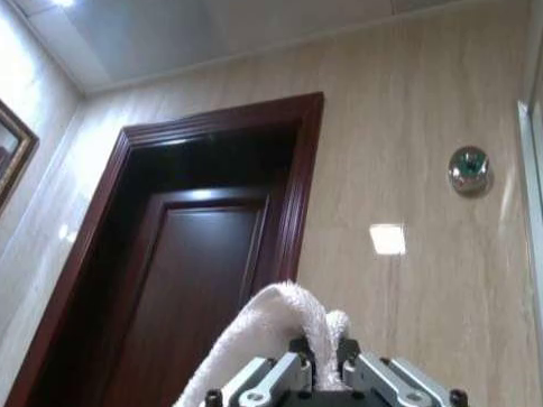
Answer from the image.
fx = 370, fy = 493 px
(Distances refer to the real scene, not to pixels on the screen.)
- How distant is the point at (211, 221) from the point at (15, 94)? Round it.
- 0.9 m.
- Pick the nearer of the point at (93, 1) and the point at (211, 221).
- The point at (211, 221).
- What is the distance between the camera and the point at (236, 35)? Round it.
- 1.3 m.
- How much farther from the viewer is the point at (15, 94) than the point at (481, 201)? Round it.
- 0.7 m.
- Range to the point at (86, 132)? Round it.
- 1.6 m.
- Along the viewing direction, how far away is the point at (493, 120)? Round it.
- 0.8 m.
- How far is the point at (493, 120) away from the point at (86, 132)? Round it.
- 1.5 m.
